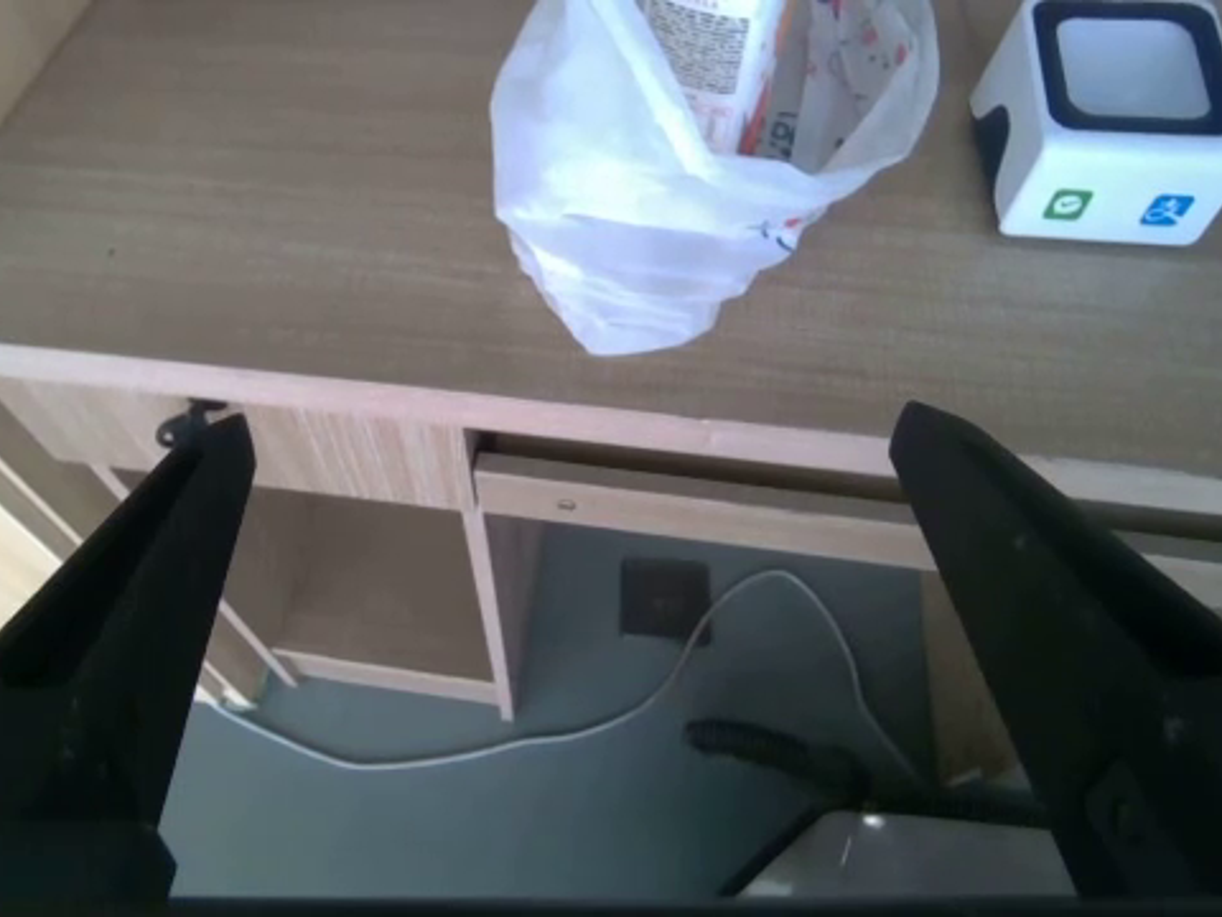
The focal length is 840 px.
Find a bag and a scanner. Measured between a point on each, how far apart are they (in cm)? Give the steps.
Bag: pixel (698, 154), depth: about 30.1 cm
Scanner: pixel (1103, 115), depth: about 39.4 cm
Offset across the image: about 22.5 cm
Depth offset = 39.4 - 30.1 = 9.3 cm
Distance = sqrt(offset across the image^2 + depth offset^2) = sqrt(22.5^2 + 9.3^2) = 24.3 cm
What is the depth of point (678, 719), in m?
1.020
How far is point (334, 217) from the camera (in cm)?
46.8
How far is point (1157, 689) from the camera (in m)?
0.076
